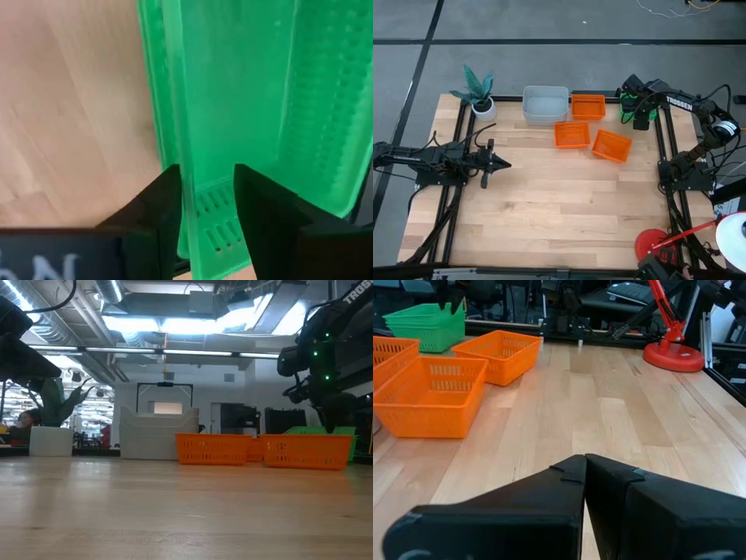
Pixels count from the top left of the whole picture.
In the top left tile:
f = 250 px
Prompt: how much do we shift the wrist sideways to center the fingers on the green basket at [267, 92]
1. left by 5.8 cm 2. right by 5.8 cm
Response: 2

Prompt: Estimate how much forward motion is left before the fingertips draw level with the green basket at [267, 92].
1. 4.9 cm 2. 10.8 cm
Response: 2

